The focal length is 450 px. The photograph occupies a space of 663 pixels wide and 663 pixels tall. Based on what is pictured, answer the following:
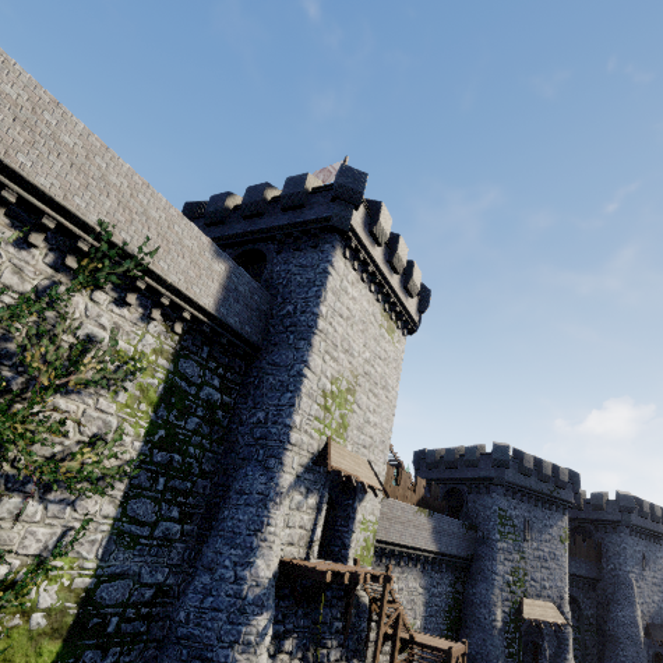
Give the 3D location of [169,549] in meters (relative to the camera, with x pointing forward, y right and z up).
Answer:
(15.64, -5.64, -7.68)

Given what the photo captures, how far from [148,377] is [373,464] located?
12.5m

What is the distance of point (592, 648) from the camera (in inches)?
1575

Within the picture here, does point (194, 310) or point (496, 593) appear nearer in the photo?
point (194, 310)

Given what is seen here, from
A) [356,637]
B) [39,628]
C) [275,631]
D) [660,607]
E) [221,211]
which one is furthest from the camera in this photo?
[660,607]

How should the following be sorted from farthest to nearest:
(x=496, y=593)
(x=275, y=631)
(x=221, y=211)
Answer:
(x=496, y=593) → (x=221, y=211) → (x=275, y=631)

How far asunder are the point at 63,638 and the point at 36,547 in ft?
9.34

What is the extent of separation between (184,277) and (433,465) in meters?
32.3

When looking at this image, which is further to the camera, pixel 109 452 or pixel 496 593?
pixel 496 593

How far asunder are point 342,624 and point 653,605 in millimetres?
42397

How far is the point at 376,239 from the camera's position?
2300cm

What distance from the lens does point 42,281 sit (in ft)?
42.4

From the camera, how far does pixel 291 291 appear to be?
67.4 feet

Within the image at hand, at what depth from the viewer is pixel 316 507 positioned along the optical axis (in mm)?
18224

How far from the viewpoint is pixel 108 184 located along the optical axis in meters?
14.2

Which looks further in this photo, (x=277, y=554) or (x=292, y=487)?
(x=292, y=487)

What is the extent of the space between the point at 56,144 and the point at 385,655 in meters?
29.9

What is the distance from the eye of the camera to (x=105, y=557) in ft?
45.0

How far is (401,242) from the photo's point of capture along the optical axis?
25.0 metres

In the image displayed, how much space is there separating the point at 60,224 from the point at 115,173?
2.45m

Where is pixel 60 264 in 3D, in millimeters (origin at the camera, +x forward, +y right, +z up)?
(13346, -7535, 1812)

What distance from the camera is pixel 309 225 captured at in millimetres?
21529

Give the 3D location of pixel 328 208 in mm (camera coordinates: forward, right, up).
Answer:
(21241, -51, 5610)
